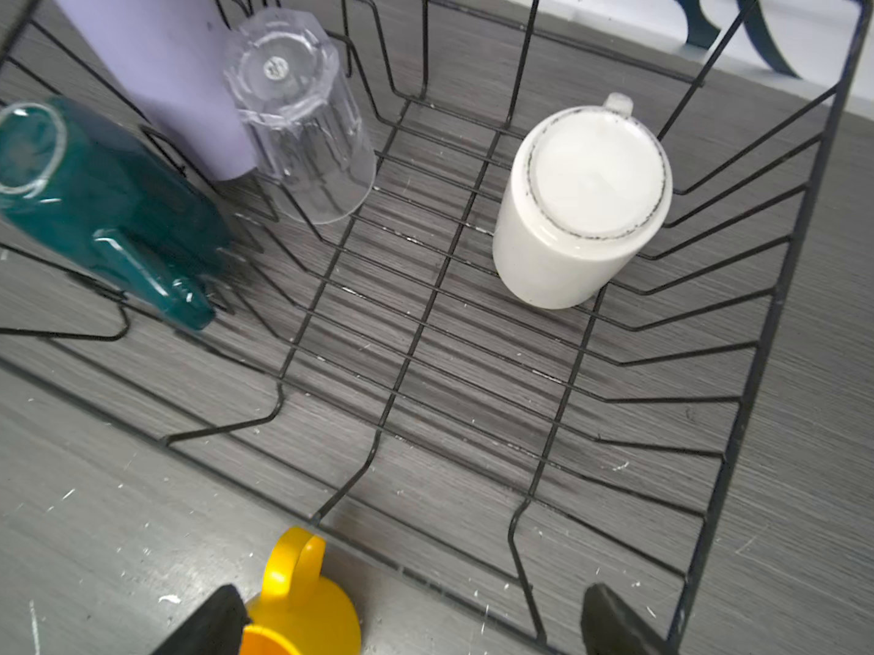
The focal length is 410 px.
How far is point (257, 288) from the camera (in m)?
0.327
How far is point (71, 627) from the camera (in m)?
0.301
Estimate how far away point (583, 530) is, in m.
0.283
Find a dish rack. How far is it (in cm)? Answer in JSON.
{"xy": [332, 347], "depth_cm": 31.5}
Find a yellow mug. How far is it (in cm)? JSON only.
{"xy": [300, 637], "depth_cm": 20.5}
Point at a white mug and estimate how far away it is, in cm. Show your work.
Location: (589, 189)
Endpoints: (522, 142), (629, 259)
Size in the image = sqrt((629 - 522)**2 + (259 - 142)**2) = 159 px
Actual size ~ 8.1 cm
Depth = focal length * actual size / size in the image = 410 * 8.1 / 159 = 20.9 cm
